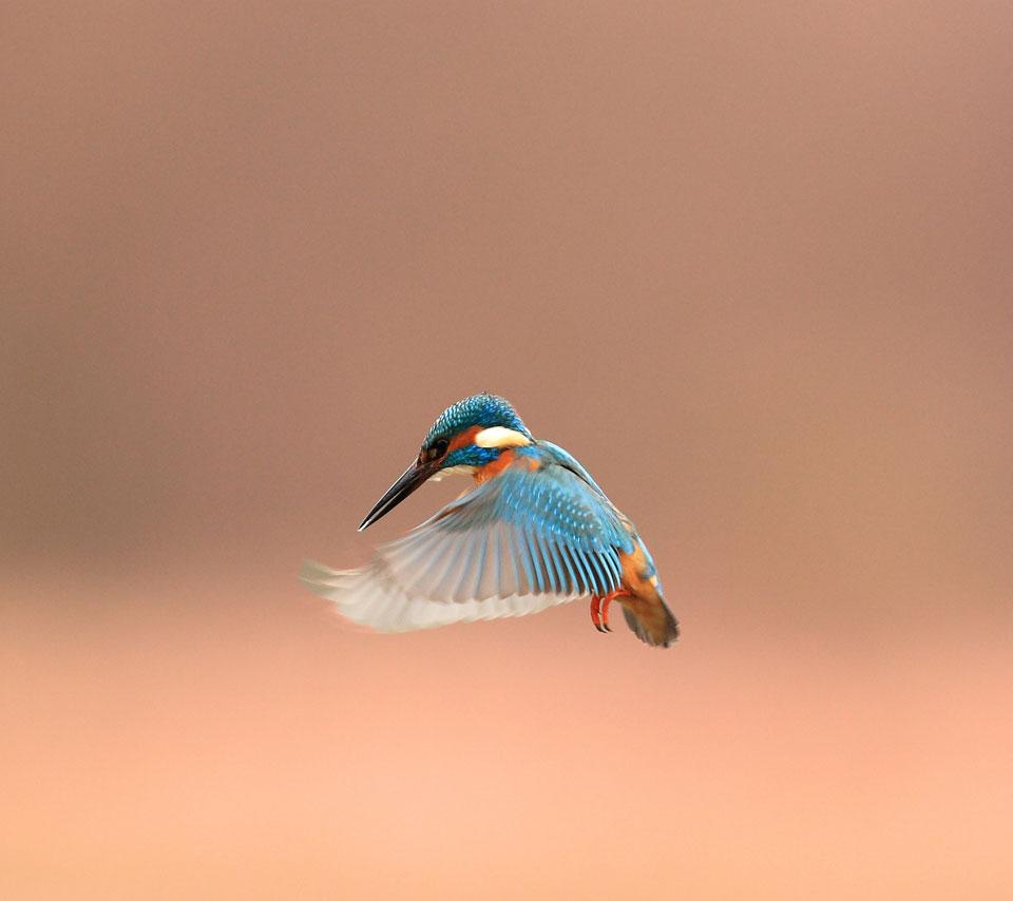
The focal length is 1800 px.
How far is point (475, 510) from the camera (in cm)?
65.9
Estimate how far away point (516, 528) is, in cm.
64.7
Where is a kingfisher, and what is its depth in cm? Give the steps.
Position in the image: (499, 539)
Endpoints: (306, 561), (645, 545)
Apparent size = √((645 − 306)² + (561 − 545)²) = 339 px
Physical size ≈ 12.3 cm
Depth = focal length × physical size ÷ apparent size = 1800 × 12.3 ÷ 339 = 65.3 cm
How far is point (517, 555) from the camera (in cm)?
63.8
